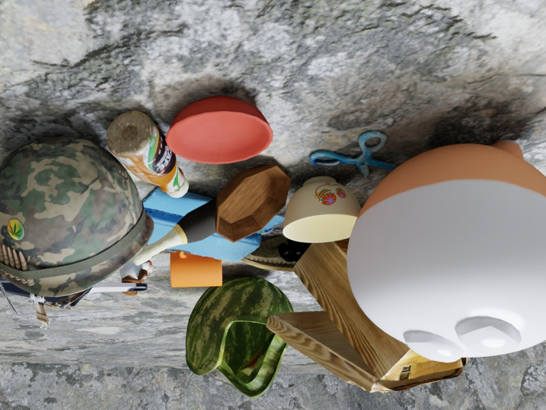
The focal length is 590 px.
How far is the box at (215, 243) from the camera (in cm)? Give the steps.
Edge pixels: (143, 200), (271, 229)
Actual size ≈ 21.7 cm
Size in pixels = √((271 - 143)² + (229 - 200)²) = 131 px
Distance from the camera = focal length · actual size / size in pixels = 590 · 21.7 / 131 = 97.7 cm
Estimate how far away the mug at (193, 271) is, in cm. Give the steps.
Edge pixels: (169, 269), (222, 269)
Actual size ≈ 9.9 cm
Size in pixels = 222 - 169 = 53 px
Distance from the camera = focal length · actual size / size in pixels = 590 · 9.9 / 53 = 110.2 cm
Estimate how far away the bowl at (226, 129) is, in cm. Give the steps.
Edge pixels: (165, 135), (272, 135)
Actual size ≈ 12.3 cm
Size in pixels = 272 - 165 = 107 px
Distance from the camera = focal length · actual size / size in pixels = 590 · 12.3 / 107 = 67.8 cm
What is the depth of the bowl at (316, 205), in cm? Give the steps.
Edge pixels: (286, 209), (360, 209)
Actual size ≈ 10.8 cm
Size in pixels = 360 - 286 = 74 px
Distance from the camera = focal length · actual size / size in pixels = 590 · 10.8 / 74 = 86.1 cm
